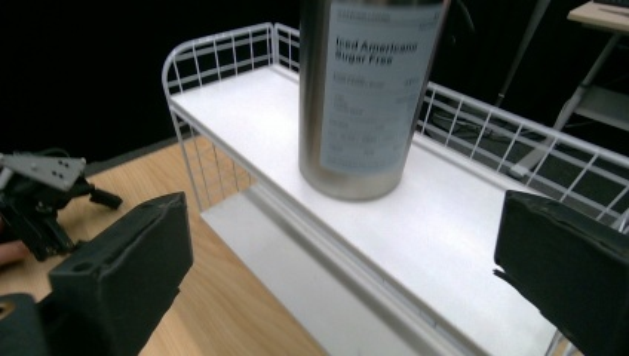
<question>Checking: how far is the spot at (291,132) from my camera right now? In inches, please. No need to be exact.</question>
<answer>~12in</answer>
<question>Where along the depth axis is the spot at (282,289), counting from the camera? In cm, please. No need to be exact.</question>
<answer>~39cm</answer>
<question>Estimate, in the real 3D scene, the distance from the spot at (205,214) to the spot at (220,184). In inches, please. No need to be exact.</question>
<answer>~3in</answer>
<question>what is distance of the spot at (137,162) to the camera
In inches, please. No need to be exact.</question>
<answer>~23in</answer>
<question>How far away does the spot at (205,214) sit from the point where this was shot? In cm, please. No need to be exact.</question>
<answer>~48cm</answer>
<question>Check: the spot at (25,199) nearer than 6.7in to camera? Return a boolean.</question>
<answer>false</answer>
